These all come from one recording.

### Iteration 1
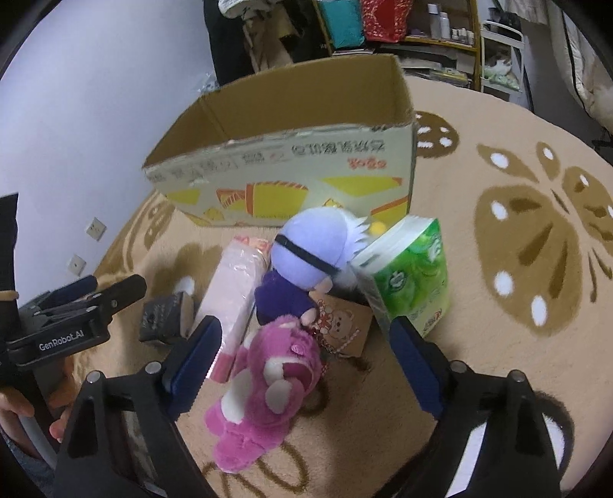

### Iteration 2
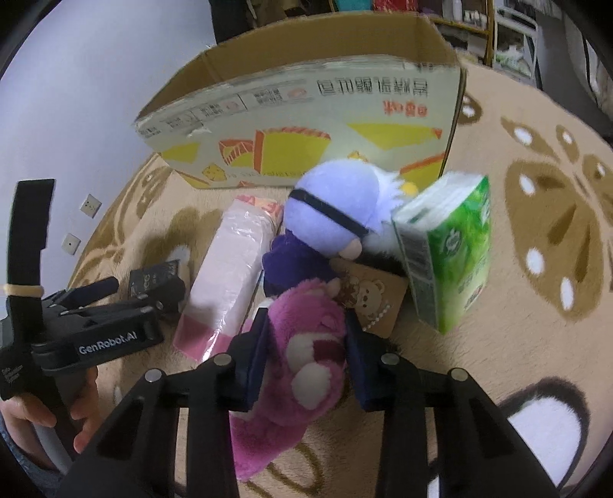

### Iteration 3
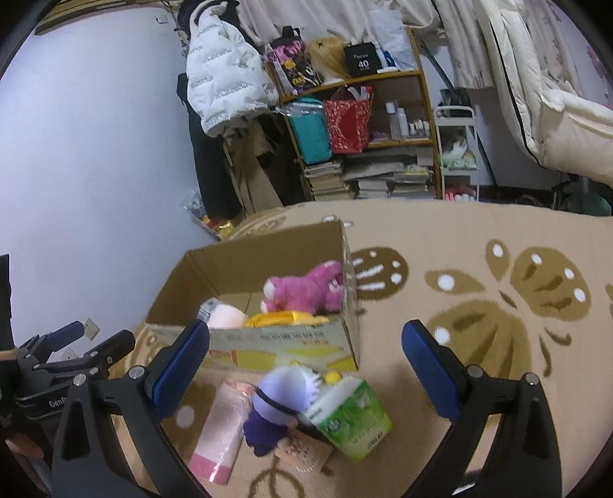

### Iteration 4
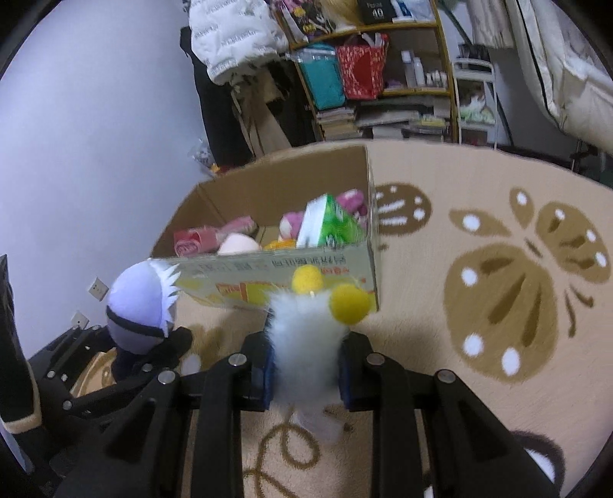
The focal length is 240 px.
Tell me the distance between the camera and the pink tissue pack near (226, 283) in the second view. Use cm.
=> Approximately 16.2 cm
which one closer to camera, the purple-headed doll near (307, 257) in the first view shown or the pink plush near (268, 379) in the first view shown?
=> The pink plush
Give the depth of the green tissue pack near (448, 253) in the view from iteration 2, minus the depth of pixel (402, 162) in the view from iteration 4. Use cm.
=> -30.7 cm
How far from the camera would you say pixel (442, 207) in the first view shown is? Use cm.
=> Approximately 19.5 cm
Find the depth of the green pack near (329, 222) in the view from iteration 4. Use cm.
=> Approximately 17.6 cm
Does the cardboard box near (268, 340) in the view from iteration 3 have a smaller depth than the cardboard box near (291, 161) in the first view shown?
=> No
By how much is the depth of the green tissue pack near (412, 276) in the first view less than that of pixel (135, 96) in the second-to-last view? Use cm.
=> 69.2 cm
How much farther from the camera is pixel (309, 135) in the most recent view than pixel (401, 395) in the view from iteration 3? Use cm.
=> 95.8 cm
